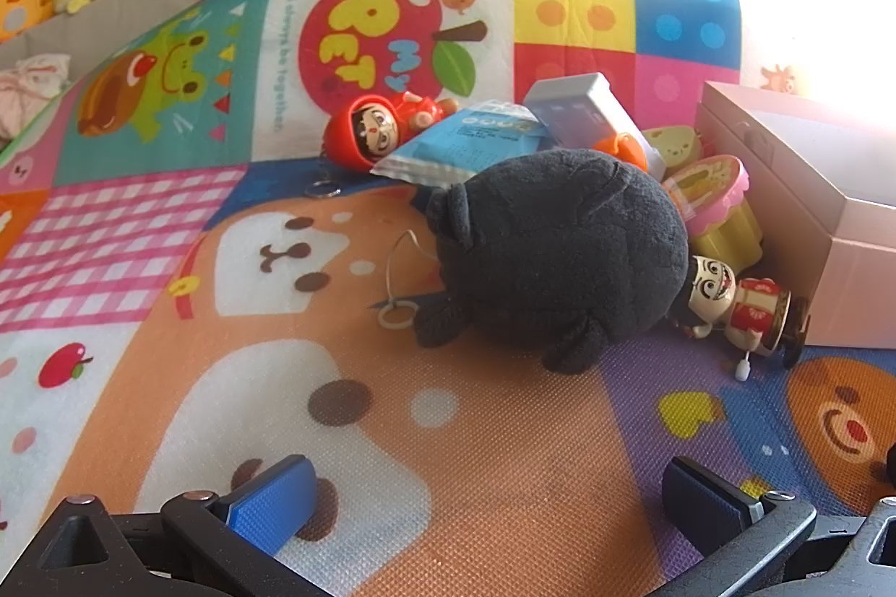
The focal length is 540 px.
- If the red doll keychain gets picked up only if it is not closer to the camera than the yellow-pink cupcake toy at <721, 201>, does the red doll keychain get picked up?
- Yes
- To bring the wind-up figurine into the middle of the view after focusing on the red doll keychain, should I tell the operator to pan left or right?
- Right
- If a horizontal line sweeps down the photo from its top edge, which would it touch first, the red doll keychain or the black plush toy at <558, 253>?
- The red doll keychain
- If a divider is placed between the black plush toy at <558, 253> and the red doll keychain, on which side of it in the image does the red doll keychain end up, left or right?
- Left
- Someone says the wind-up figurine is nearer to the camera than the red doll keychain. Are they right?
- Yes
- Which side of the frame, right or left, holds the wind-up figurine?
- Right
